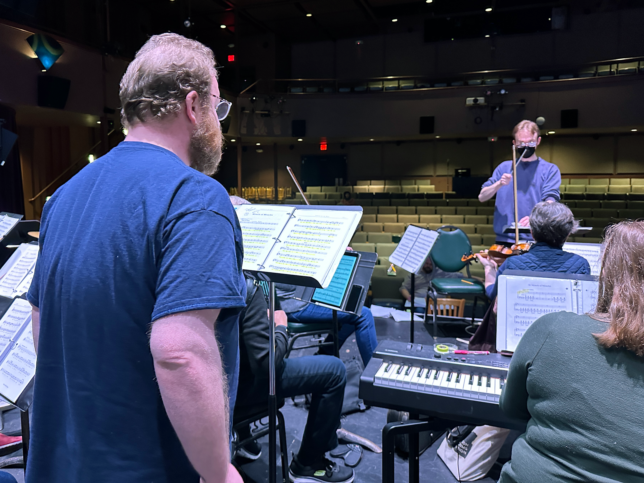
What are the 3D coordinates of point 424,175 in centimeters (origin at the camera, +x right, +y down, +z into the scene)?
(311, -201, 1312)

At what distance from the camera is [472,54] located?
1240cm

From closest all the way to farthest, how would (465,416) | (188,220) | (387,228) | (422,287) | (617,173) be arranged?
(188,220) < (465,416) < (422,287) < (387,228) < (617,173)

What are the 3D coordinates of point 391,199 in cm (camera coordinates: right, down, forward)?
(164, -98, 1012)

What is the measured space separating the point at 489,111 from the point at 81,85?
8.77 m

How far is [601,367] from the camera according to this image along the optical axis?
885 mm

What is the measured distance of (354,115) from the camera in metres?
11.4

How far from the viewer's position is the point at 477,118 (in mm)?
10562

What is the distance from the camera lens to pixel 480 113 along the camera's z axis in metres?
10.5

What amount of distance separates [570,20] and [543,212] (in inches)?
495

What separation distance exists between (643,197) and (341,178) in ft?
25.6

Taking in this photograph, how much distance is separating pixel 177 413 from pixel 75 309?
25 centimetres

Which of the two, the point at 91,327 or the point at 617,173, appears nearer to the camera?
the point at 91,327

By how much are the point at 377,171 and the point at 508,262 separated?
11572mm

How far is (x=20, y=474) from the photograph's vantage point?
201cm

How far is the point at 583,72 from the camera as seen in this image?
33.4 ft

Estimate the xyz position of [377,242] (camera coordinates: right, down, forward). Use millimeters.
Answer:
(863, 11, 6691)

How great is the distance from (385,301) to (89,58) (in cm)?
657

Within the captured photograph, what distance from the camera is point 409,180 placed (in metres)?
13.2

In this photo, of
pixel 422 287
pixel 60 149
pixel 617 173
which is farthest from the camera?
pixel 617 173

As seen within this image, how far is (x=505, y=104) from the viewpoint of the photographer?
10.3 metres

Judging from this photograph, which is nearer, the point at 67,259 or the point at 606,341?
the point at 67,259
